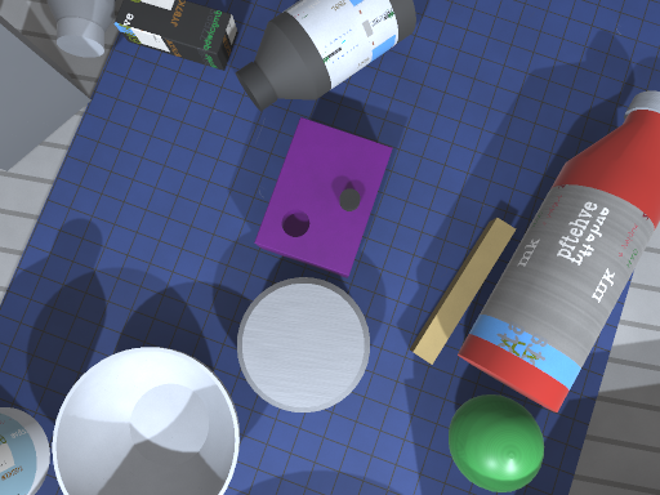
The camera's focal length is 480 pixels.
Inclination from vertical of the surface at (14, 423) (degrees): 1
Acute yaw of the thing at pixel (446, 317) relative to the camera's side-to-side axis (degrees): 57
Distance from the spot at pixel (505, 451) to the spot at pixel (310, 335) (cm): 13.1
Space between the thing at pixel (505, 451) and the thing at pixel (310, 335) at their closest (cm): 6.4
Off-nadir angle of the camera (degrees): 7
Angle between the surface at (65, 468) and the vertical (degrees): 11
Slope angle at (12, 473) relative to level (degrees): 90
